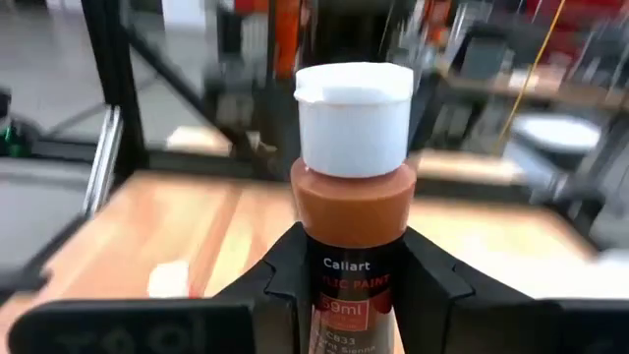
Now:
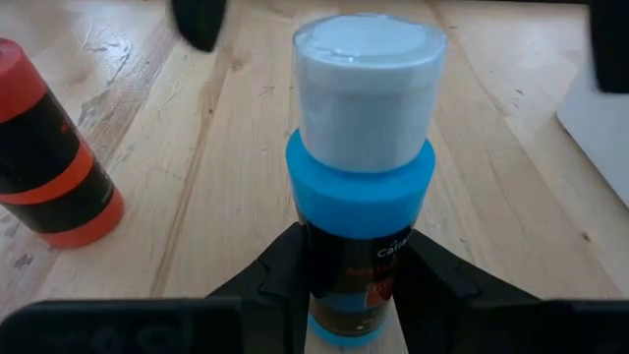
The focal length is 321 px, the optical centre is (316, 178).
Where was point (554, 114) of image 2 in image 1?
hidden
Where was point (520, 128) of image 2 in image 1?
hidden
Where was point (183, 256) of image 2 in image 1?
out of view
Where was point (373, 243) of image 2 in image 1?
on the gripper
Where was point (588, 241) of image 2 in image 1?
out of view
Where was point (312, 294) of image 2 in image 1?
on the gripper
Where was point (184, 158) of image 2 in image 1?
hidden
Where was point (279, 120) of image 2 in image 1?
hidden
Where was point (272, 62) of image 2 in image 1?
hidden
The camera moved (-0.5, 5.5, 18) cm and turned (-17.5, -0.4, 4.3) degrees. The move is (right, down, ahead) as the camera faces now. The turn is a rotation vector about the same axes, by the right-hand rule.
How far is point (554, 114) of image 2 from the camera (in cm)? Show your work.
Match in image 1: hidden, so can't triangulate
Depth: about 21.5 cm
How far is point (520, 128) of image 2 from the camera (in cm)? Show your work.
Match in image 1: hidden, so can't triangulate
Depth: about 20.3 cm
